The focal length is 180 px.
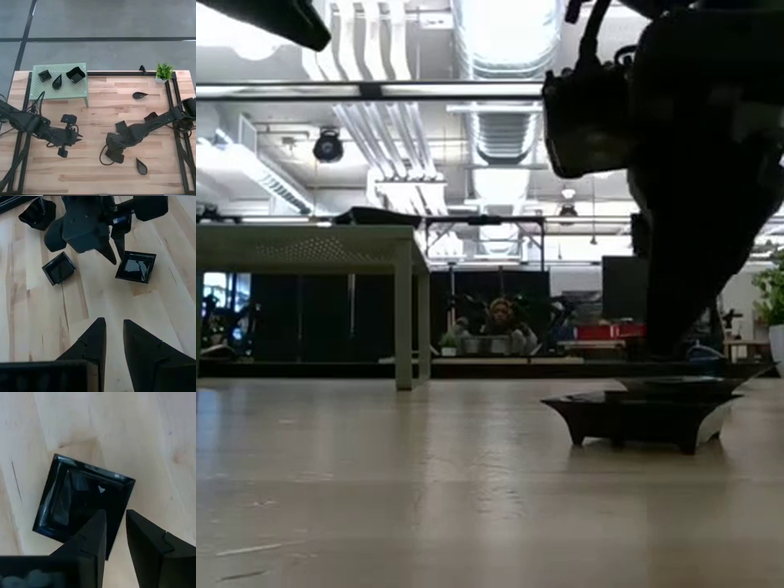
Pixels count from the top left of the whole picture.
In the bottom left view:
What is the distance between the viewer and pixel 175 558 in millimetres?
51

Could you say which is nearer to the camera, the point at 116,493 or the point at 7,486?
the point at 116,493

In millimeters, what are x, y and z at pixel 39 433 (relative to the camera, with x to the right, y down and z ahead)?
(-48, -46, 146)

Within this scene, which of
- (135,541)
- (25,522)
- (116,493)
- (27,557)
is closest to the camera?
(27,557)

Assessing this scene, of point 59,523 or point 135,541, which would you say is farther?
point 59,523

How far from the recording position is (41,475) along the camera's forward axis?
148mm

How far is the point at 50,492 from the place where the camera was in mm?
134

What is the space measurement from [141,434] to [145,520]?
0.072m

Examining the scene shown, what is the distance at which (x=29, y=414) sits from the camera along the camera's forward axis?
0.481 feet

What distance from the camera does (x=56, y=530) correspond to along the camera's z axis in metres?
0.138

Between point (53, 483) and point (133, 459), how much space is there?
0.207 ft

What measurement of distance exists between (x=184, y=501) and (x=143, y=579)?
2.93 inches

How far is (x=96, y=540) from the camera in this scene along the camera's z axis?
0.068 m

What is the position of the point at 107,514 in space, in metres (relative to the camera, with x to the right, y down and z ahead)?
(0.007, 0.018, 0.129)

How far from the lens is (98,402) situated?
0.135m

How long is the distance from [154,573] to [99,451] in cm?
9.7

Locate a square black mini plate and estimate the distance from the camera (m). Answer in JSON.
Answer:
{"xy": [72, 503], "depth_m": 0.136}

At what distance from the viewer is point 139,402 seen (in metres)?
0.130
